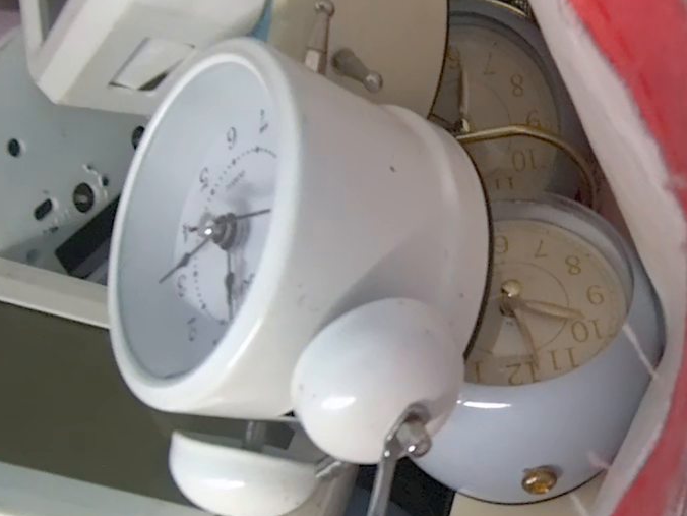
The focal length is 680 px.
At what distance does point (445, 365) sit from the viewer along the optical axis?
0.133 meters

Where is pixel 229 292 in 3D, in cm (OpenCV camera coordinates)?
(-2.1, 0.8, 15.4)

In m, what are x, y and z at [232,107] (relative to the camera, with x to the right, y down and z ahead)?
(-0.020, -0.028, 0.161)

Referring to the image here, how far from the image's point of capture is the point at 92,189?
252mm

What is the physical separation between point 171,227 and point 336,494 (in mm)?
70

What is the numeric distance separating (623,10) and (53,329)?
174mm

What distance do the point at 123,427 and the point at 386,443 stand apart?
81 mm

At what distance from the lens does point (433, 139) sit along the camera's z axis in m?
0.154

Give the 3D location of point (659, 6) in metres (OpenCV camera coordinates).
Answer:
(0.037, -0.028, 0.079)

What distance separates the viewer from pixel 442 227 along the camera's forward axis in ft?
0.481

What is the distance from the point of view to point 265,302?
0.132 metres

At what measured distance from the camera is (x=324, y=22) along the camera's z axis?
0.184 m

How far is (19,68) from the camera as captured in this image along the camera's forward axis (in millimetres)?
239

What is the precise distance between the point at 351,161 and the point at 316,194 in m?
0.010

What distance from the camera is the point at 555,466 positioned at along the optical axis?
0.564ft

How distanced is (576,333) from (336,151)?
7.8cm

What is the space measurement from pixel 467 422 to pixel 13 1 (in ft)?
0.613

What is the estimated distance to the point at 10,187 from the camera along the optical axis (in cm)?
23.6
